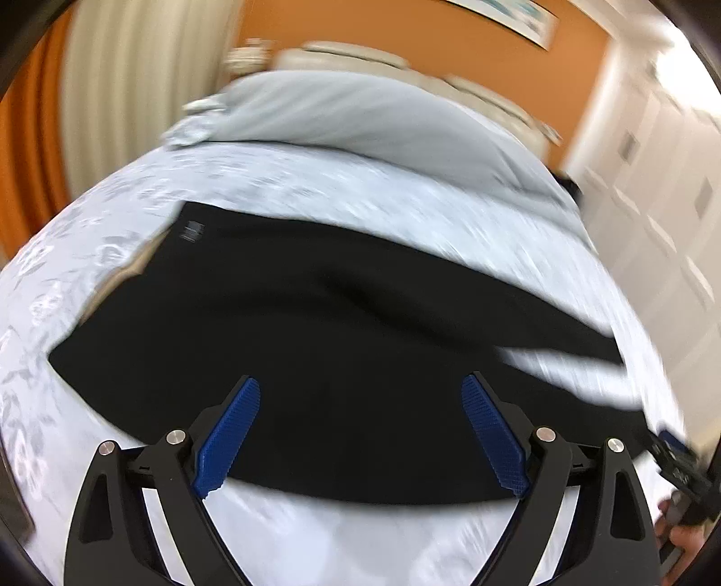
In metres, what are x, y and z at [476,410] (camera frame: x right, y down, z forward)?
(0.045, 0.042, 0.098)

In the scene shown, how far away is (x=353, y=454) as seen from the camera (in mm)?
194

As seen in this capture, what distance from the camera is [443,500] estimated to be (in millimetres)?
179

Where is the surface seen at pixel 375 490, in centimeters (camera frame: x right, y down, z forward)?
(1.0, 14.1, 17.7)

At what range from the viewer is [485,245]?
533 millimetres

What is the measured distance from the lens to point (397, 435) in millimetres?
213

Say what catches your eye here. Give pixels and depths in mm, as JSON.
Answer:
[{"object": "small label", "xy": [191, 232], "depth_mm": 323}]

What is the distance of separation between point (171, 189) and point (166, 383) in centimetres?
40.6

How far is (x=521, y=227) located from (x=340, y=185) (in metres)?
0.550

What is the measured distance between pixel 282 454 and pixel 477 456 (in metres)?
0.168

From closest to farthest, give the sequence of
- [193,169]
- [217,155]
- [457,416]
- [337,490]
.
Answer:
1. [337,490]
2. [457,416]
3. [193,169]
4. [217,155]

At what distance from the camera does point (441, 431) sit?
8.73 inches

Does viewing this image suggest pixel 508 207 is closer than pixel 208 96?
Yes

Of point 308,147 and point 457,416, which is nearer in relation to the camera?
point 457,416

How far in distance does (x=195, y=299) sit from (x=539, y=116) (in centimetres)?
230.7

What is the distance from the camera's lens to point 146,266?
0.861 feet

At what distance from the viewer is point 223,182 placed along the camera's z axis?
1.512 feet

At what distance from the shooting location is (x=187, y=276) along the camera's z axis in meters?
0.266
